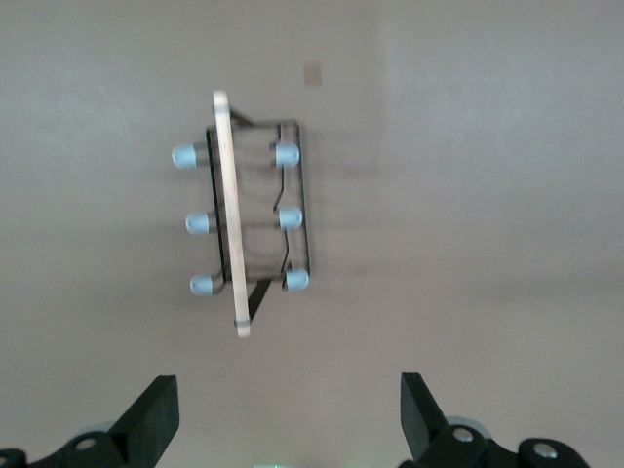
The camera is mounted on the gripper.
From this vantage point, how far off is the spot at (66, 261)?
I'd say 0.586 m.
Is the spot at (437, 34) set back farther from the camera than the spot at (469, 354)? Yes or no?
no
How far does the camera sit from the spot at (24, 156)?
Roughly 0.555 m.
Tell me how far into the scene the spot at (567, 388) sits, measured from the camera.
About 0.603 m from the camera.
